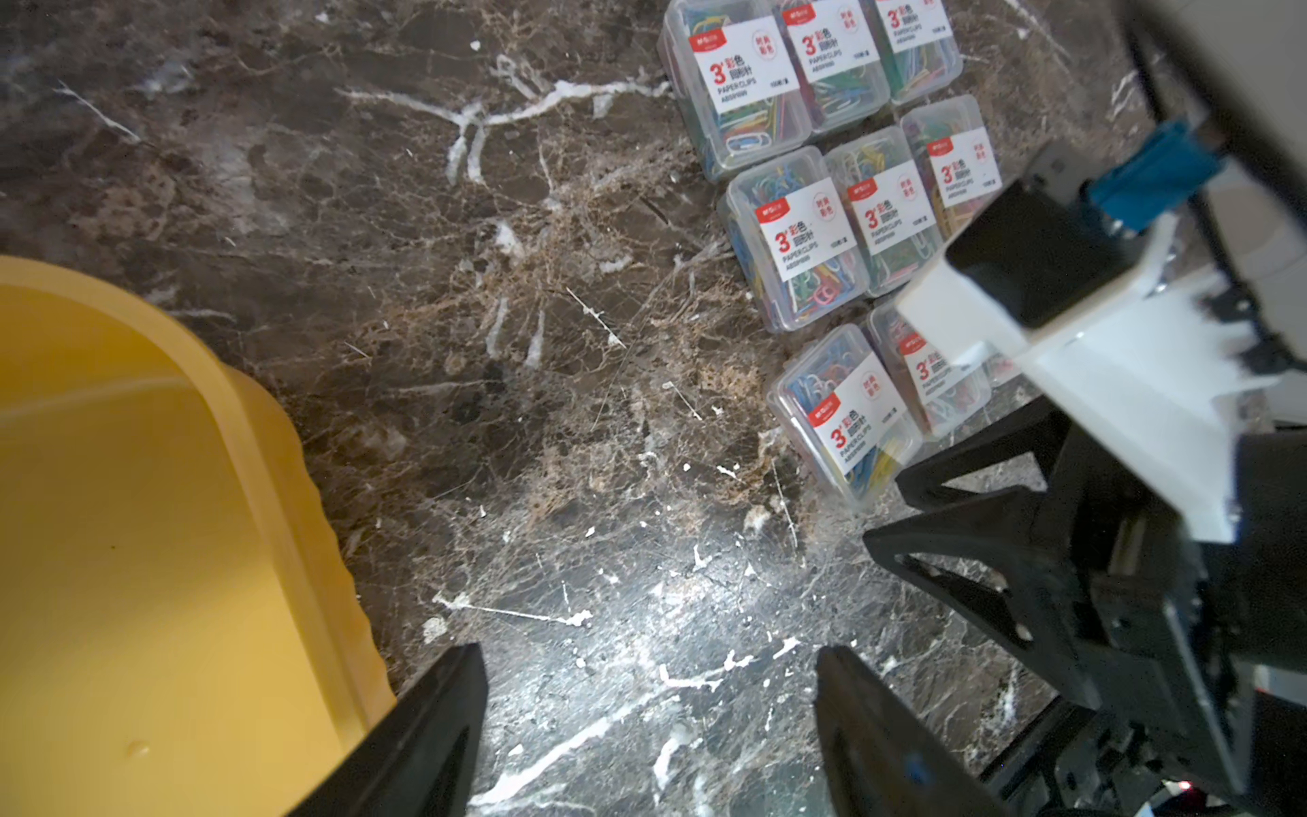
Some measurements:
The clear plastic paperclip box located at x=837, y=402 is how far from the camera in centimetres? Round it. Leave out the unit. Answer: 21
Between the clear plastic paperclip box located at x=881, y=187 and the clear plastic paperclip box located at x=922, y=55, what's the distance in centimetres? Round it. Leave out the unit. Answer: 8
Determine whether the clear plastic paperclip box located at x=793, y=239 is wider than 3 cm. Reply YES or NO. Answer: YES
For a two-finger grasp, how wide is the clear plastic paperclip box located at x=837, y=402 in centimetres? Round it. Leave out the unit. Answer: 6
